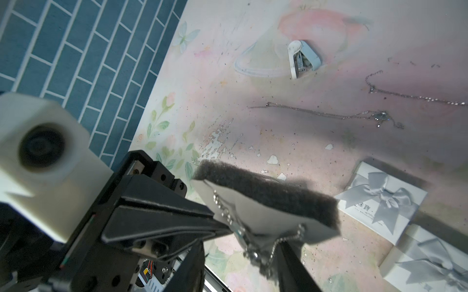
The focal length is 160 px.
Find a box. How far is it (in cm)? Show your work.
Location: (379, 200)
Opposite edges: (363, 223), (393, 176)
Span in pixels = √((393 - 363)² + (223 - 176)²) = 56 px
True span ≈ 7.2 cm
Distance from the camera = focal length · true span / span in pixels = 160 · 7.2 / 56 = 20.6 cm
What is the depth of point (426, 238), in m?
0.19
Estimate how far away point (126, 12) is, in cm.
49.9
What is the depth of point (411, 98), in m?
0.25
